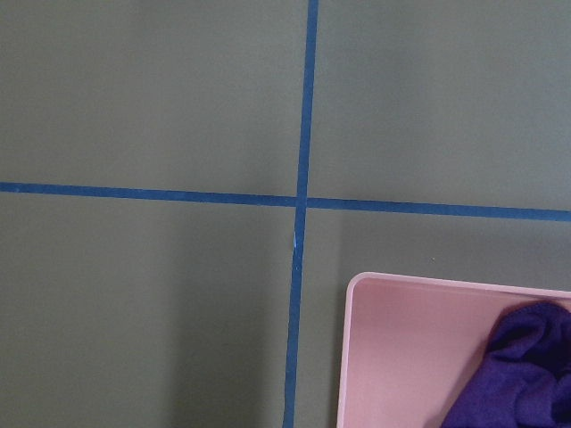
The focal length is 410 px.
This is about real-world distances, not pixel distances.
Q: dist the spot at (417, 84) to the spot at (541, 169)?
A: approximately 14.1cm
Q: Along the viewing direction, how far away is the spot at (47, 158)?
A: approximately 42.1cm
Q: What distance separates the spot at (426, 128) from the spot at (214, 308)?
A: approximately 26.7cm
